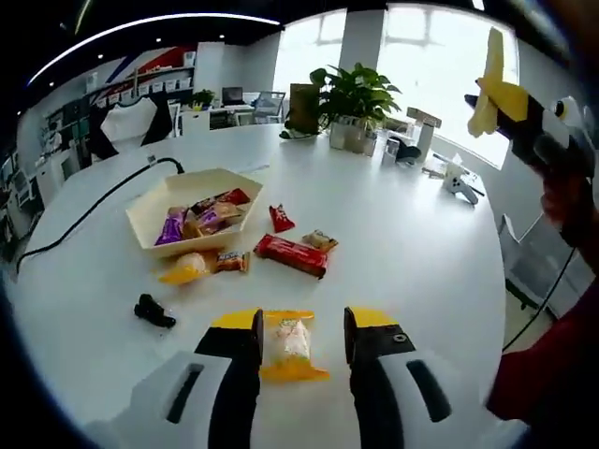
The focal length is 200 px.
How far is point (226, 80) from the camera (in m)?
3.546
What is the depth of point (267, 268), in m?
0.208
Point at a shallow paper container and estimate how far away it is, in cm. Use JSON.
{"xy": [183, 189], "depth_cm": 30.3}
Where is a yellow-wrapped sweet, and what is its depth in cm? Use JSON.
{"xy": [287, 364], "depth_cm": 10.6}
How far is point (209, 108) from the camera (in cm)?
214.6
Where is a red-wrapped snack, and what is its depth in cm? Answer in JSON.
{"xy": [302, 257], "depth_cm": 20.9}
